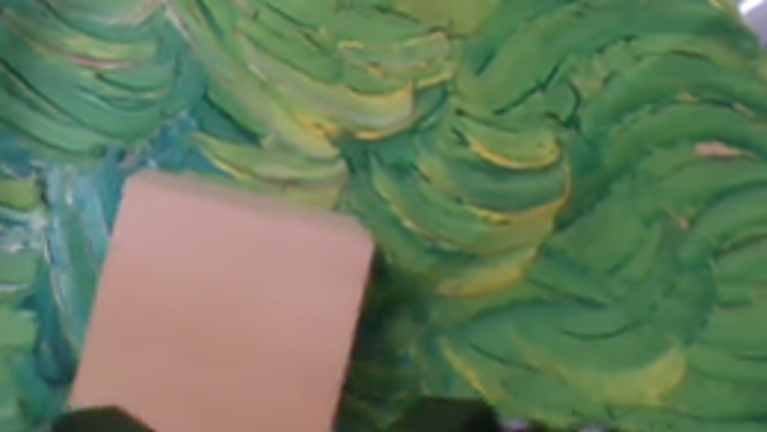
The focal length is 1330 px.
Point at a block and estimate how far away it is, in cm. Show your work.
Pixel: (232, 288)
Opposite edges: (96, 293), (349, 356)
Size in pixels = √((349 - 96)² + (356 - 293)²) = 261 px
Real size ≈ 6.1 cm
Depth = focal length × real size / size in pixels = 1330 × 6.1 / 261 = 31.1 cm
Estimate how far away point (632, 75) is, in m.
0.378
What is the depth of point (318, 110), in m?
0.374
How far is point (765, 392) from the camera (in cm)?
37.4
